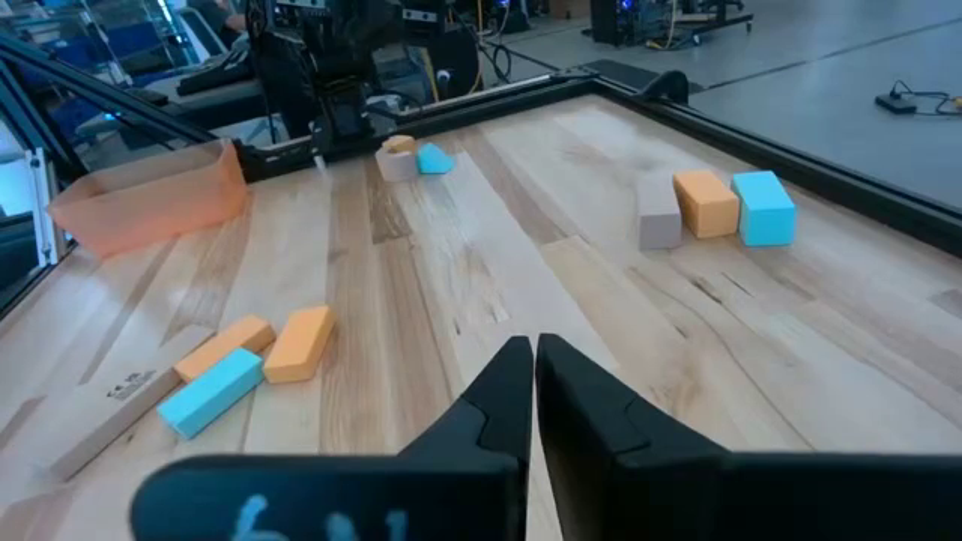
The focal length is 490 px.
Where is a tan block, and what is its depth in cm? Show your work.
Position in the image: (707, 197)
Endpoints: (681, 207), (735, 198)
Apparent span = sqrt((735 - 681)^2 + (207 - 198)^2) = 55 px
True span: about 3.9 cm
Depth = focal length * true span / apparent span = 490 * 3.9 / 55 = 34.7 cm
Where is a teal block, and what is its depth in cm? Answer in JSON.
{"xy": [202, 400], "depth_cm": 29.8}
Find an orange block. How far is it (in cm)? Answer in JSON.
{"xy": [248, 335], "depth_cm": 34.7}
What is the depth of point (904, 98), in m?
2.69
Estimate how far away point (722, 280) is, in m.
0.33
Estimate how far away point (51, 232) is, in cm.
57.0
